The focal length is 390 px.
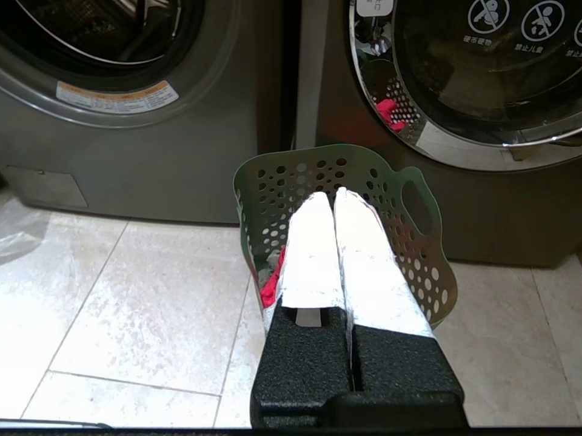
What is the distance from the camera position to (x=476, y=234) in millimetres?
845

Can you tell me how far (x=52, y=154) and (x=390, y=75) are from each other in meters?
0.692

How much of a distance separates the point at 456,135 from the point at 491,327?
1.398ft

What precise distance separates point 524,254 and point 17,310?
1.081 metres

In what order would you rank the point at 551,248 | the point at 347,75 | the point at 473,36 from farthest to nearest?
the point at 551,248 > the point at 347,75 > the point at 473,36

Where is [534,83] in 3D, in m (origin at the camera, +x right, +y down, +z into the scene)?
(0.372, -0.206, 0.596)

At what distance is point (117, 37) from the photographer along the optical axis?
1.069 metres

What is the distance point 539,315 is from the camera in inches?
33.32

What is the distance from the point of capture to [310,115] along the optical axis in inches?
27.99

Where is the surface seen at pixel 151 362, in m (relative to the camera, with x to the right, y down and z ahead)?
(-0.260, 0.269, 0.743)

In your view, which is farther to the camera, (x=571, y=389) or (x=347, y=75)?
(x=571, y=389)

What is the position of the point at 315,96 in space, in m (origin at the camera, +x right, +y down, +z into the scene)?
(0.041, -0.209, 0.680)

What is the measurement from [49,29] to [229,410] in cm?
79.6

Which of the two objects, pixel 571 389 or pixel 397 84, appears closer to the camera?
pixel 397 84

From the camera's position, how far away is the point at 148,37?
1.035 meters

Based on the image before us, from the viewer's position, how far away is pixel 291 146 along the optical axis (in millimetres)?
824

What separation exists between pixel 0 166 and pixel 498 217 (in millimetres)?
1071

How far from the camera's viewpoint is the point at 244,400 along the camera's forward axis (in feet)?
2.334

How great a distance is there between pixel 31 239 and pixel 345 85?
785 millimetres

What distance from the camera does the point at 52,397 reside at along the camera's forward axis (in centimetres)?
69.8

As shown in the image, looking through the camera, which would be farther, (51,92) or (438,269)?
(51,92)

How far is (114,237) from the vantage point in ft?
3.068

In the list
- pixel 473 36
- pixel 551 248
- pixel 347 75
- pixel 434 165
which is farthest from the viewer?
pixel 551 248
